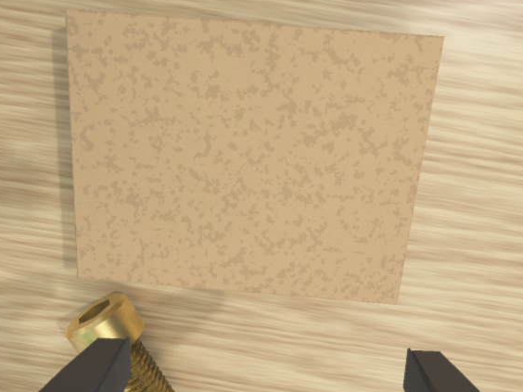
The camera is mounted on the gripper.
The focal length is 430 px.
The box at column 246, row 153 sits 16.4 cm from the camera.
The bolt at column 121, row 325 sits 19.6 cm from the camera.
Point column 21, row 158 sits 19.9 cm from the camera.
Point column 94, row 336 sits 19.0 cm from the camera.
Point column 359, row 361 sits 22.4 cm from the camera.
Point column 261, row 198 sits 16.9 cm from the camera.
